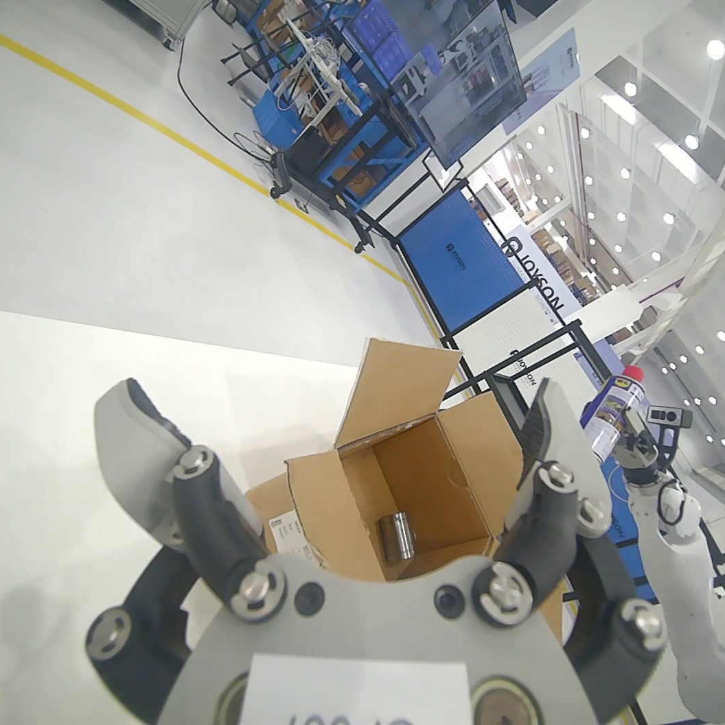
Operator: The cylinder @ [397, 535]: how wide?
Robot: Somewhere near 0.057 m.
Operator: Camera distance of the cylinder @ [397, 535]?
Robot: About 0.543 m from the camera.
Operator: What's the depth to the box @ [454, 439]?
Robot: Somewhere near 0.586 m.
